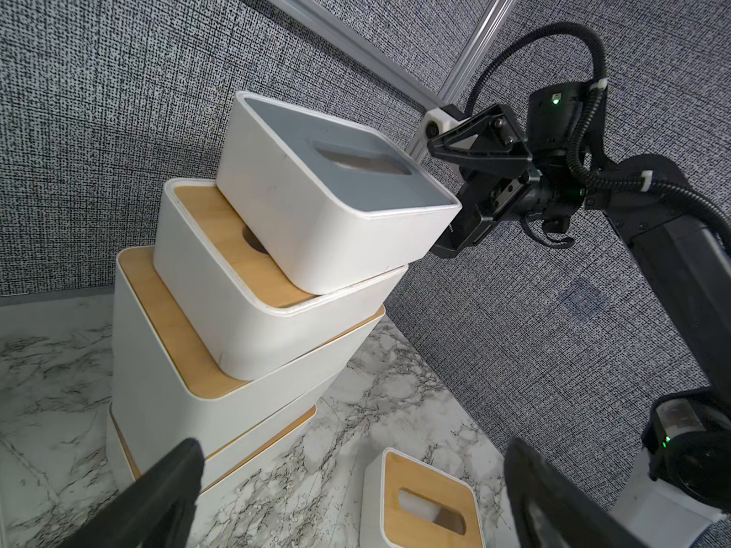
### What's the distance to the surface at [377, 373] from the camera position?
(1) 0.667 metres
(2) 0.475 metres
(1)

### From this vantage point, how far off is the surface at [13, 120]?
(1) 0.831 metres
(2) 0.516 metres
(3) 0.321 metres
(3)

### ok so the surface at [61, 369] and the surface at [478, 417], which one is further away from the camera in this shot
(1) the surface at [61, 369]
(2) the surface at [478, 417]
(2)

